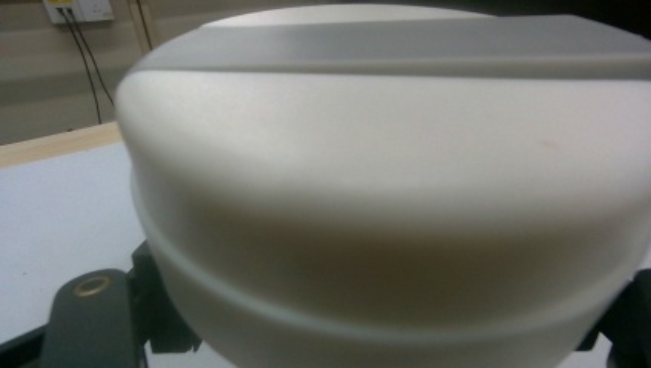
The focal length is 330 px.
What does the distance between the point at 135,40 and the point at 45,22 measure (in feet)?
0.83

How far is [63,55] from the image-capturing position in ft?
3.54

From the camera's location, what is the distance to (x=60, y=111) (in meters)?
1.15

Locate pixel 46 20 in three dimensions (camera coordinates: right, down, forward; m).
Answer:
(-0.854, -0.502, 1.014)

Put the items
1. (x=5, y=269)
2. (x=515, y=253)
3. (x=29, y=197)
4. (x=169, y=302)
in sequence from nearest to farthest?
(x=515, y=253), (x=169, y=302), (x=5, y=269), (x=29, y=197)

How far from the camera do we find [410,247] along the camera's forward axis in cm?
5.5

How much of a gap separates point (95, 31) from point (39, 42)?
0.525ft

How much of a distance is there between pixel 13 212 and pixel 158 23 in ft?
4.04

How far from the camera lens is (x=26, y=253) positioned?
20.3 cm

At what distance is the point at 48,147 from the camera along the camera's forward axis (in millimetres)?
336

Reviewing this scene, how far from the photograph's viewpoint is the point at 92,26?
1.09m

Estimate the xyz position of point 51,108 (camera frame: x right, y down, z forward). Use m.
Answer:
(-0.934, -0.260, 1.125)

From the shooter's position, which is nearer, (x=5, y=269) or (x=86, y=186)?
(x=5, y=269)

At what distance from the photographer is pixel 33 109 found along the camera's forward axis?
43.16 inches

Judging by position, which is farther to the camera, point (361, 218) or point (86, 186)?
point (86, 186)

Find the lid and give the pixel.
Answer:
(384, 175)

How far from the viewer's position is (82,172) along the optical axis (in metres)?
0.27

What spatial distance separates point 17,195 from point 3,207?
0.56 inches
